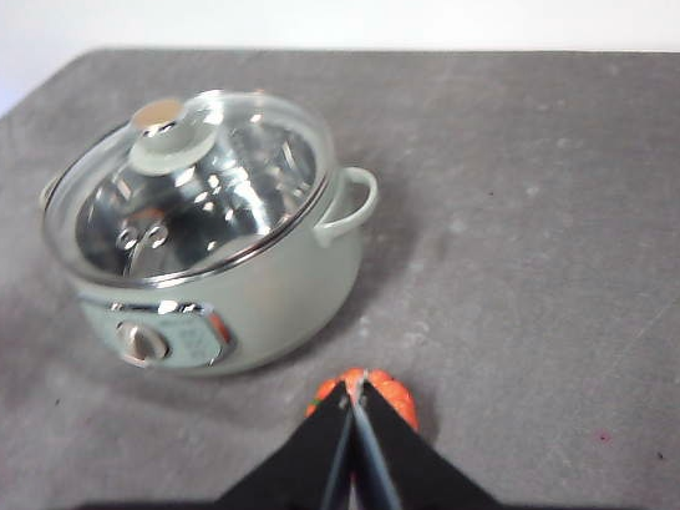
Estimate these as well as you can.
(1) If this photo were rotated 180 degrees, which would then sit nearer the bottom edge, the knob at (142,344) or the pot handle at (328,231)?
Solution: the pot handle
(2) For someone standing across from the camera and looking straight back at it, is the knob to the left or right of the pot handle?
Solution: right
(3) If the pot handle is pushed straight away from the knob, which way does the pot handle slide in the image, left or right?
Solution: right
